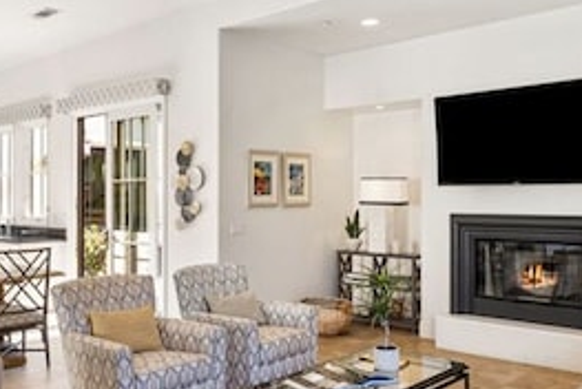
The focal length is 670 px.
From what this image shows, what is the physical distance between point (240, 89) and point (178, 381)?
3.18 metres

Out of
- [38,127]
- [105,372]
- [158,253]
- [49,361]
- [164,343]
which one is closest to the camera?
[105,372]

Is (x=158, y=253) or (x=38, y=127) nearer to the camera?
(x=158, y=253)

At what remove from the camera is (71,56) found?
24.1ft

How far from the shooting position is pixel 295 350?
14.5ft

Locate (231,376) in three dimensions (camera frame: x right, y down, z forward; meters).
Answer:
(-0.37, 1.12, 4.06)

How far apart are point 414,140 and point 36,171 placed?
4.40 metres

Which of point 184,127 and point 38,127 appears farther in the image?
point 38,127

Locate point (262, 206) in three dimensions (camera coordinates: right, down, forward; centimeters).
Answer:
(-28, 12, 622)

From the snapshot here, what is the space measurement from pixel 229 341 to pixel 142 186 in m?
2.92

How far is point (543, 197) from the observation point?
574cm

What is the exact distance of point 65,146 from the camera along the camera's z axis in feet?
24.0

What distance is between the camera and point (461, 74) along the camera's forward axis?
6.06m

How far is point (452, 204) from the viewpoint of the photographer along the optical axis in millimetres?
6242

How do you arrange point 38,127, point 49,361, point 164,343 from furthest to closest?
point 38,127, point 49,361, point 164,343

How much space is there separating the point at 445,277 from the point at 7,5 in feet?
15.2

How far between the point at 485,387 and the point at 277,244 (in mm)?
2375

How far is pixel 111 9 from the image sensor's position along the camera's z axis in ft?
19.6

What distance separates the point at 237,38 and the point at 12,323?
3056 millimetres

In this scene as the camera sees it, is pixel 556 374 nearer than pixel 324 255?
Yes

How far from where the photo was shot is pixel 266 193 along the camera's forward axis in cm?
628

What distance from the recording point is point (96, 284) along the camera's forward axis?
3.90m

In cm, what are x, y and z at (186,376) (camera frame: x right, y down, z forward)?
(-56, 98, 352)
